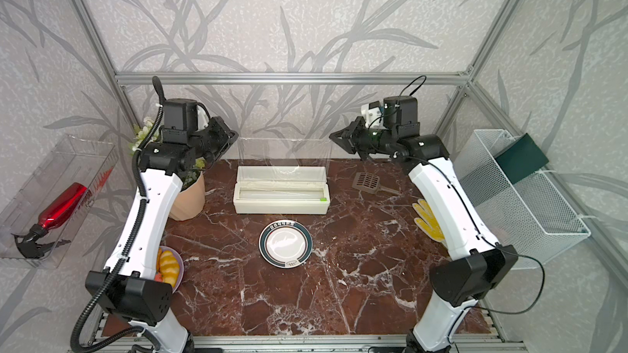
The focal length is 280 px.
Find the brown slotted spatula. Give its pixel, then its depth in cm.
(368, 182), 112.8 cm
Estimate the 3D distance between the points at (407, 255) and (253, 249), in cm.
51.7
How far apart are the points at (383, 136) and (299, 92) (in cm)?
48.6
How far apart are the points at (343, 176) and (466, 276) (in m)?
0.750
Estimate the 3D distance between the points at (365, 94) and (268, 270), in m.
0.712
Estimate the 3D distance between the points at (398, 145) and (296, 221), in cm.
52.7
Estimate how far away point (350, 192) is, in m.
1.131
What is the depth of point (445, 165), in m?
0.532
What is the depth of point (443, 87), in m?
1.014
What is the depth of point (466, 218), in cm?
48.6
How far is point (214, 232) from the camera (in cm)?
101.3
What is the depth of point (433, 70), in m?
0.966
